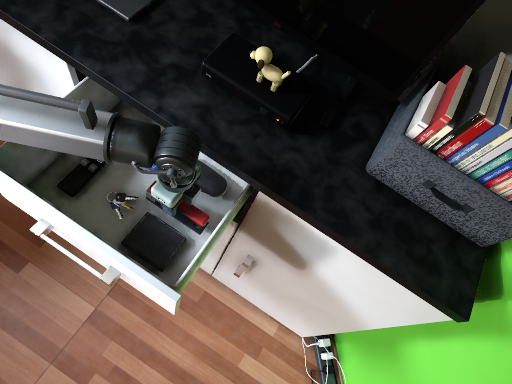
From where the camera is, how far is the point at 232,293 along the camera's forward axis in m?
1.51

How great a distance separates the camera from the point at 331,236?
0.68m

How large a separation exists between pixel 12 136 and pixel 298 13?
53.4 cm

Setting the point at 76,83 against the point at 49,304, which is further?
the point at 49,304

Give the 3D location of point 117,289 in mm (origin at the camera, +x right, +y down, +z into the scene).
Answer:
(-555, 390, 1423)

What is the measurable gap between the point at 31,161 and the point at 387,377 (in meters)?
1.18

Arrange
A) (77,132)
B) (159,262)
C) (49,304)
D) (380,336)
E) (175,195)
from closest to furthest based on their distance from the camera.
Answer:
(77,132), (175,195), (159,262), (380,336), (49,304)

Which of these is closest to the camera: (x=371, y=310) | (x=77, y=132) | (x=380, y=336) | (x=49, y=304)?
(x=77, y=132)

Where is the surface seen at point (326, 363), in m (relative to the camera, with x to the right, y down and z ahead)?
(0.287, 0.699, 1.447)

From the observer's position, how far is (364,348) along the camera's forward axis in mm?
1270

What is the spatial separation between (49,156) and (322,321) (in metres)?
0.91

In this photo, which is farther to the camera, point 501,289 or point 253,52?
point 501,289

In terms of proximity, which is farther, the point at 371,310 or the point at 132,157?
the point at 371,310

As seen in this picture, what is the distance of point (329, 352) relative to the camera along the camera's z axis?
142.3 cm

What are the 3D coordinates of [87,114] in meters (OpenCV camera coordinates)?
(-0.236, -0.109, 0.497)

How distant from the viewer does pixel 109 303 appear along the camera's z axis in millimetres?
1396

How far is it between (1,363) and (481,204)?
1.54m

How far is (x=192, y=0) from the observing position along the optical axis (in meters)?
0.82

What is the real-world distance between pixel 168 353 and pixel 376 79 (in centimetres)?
122.4

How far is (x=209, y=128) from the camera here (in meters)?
0.69

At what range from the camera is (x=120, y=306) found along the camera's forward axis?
4.595ft

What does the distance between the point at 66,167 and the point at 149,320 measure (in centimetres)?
80.7

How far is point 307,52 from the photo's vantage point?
836 mm
